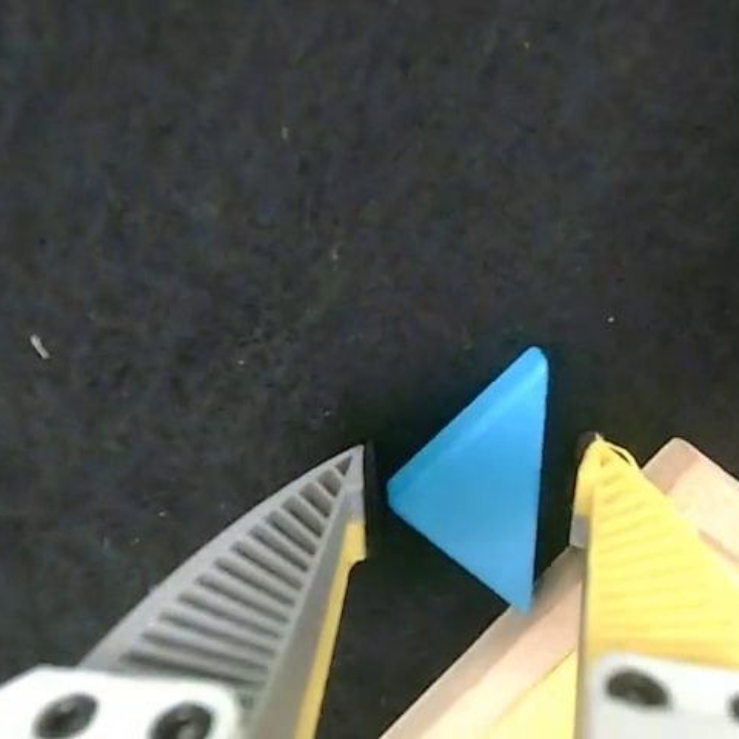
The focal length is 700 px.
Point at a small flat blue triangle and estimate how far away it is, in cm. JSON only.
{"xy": [478, 490], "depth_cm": 10.8}
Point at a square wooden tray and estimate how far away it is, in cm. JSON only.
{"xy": [736, 531], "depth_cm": 12.0}
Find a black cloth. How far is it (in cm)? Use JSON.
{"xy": [167, 185], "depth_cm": 9.4}
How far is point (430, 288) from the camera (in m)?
0.10
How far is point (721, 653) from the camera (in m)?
0.08
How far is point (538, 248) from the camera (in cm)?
10.1
